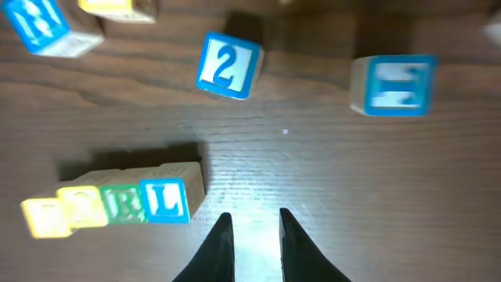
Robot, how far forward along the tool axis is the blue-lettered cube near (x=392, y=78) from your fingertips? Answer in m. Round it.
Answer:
That'd be 0.06 metres.
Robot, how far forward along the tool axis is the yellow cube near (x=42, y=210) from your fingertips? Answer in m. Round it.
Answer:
That'd be 0.07 metres.
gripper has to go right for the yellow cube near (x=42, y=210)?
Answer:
No
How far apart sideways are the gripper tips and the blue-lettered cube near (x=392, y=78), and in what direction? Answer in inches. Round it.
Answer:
My estimate is 3 inches to the right.
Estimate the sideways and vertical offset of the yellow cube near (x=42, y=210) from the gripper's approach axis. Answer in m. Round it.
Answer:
It's 0.14 metres to the left and 0.05 metres down in the gripper's frame.
